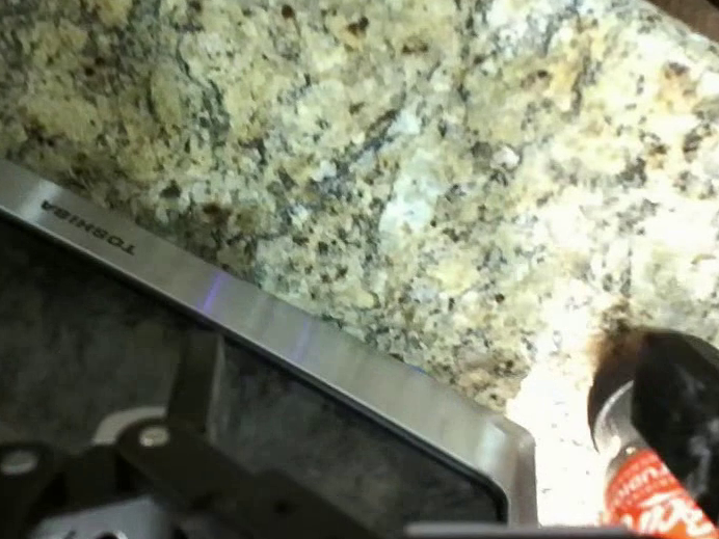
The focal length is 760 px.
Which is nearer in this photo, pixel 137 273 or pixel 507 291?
pixel 137 273

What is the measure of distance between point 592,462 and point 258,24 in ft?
0.891

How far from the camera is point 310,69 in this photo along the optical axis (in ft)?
1.129

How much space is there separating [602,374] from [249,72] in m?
0.218

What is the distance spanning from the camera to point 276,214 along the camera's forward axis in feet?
1.230

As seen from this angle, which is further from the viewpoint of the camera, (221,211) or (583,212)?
(221,211)

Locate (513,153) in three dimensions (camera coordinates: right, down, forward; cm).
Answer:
(6.7, -5.1, 34.4)

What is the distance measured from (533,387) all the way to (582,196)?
101mm

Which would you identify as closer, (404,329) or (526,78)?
(526,78)

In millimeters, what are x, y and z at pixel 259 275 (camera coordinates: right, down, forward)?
(-52, 3, 390)

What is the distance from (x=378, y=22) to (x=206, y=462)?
0.867 feet

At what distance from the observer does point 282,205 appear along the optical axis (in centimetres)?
37.2

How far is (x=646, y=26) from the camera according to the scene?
317 millimetres

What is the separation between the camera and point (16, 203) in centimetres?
32.5

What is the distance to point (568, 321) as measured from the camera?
0.371m

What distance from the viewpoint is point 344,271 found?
0.381m

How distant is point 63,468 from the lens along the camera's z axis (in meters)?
0.108

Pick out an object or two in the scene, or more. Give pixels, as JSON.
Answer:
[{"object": "bottle", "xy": [645, 496]}]
